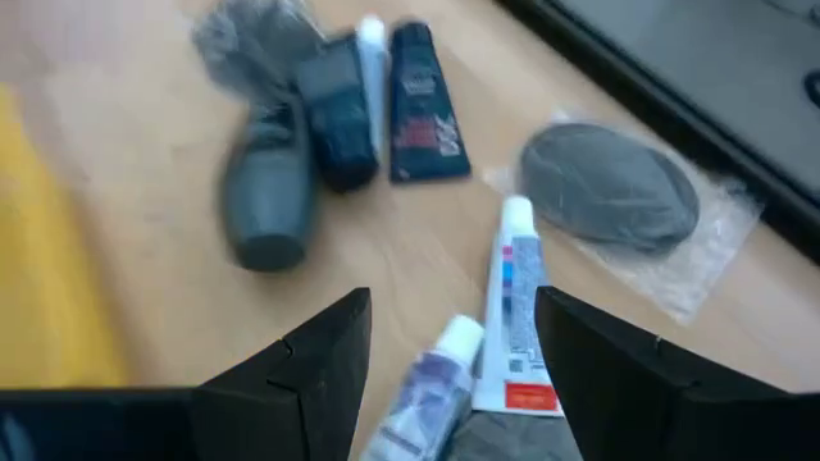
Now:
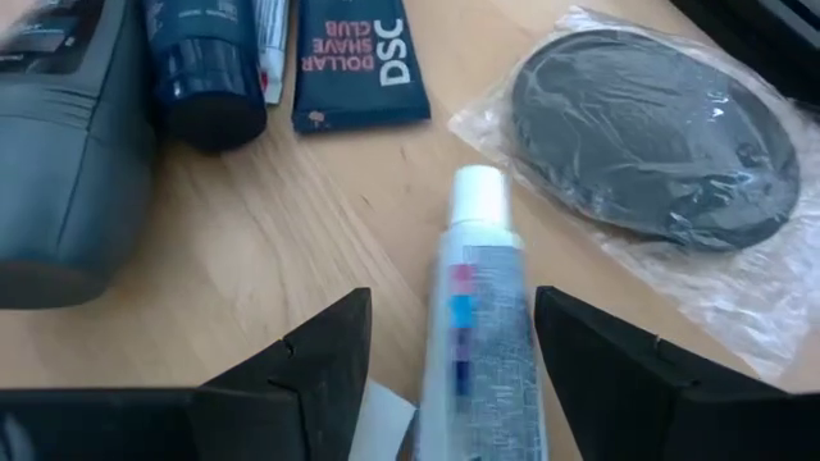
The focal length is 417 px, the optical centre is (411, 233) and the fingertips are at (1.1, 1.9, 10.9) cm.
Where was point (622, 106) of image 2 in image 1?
[589, 167]
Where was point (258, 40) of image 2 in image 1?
[370, 129]
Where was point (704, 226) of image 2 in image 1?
[641, 235]
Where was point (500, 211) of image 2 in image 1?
[529, 220]
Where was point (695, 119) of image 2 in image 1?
[633, 174]
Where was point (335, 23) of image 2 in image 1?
[414, 119]
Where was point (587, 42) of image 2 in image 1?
[566, 131]
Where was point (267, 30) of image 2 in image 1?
[372, 123]
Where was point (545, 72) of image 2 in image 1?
[541, 147]
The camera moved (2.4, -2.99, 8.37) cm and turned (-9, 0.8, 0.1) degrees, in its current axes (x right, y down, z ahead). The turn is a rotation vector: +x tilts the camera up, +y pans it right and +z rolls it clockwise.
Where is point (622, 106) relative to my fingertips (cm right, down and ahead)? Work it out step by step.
Match in image 1: (589, 167)
Lens distortion: small
Without the rotation = (589, 167) rotated by (9, -0.8, -0.1) degrees = (589, 98)
Parallax in x = 589 − 622 = -33 px
Pixels from centre = 589 − 411 = 178 px
Depth = (focal length × move right − pixels from centre × move ahead) / parallax = (417 × 2.4 − 178 × 8.37) / (-33) = (1000.8 − 1489.86) / (-33) = -489.06 / (-33) = 14.8 cm
Right of the camera = (x − centre x) × depth / focal length = (622 − 411) × 14.8 / 417 = 7.5 cm
Down from the camera = (y − centre y) × depth / focal length = (106 − 233) × 14.8 / 417 = -4.5 cm
Offset = (right, down, depth) − fingertips = (7.5, -4.5, 14.8) − (1.1, 1.9, 10.9) = (6.4, -6.4, 3.9) cm
Between the fingers? no
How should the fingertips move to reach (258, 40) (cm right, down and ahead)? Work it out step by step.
Match in image 1: (370, 129)
Lens distortion: small
Without the rotation = (370, 129) rotated by (9, -0.8, -0.1) degrees = (361, 56)
Parallax in x = 361 − 258 = 103 px
Pixels from centre = 361 − 411 = -50 px
Depth = (focal length × move right − pixels from centre × move ahead) / parallax = (417 × 2.4 − (-50) × 8.37) / 103 = (1000.8 − (-418.5)) / 103 = 1419.3 / 103 = 13.8 cm
Right of the camera = (x − centre x) × depth / focal length = (258 − 411) × 13.8 / 417 = -5.1 cm
Down from the camera = (y − centre y) × depth / focal length = (40 − 233) × 13.8 / 417 = -6.4 cm
Offset = (right, down, depth) − fingertips = (-5.1, -6.4, 13.8) − (1.1, 1.9, 10.9) = (-6.2, -8.3, 2.9) cm
Between the fingers? no
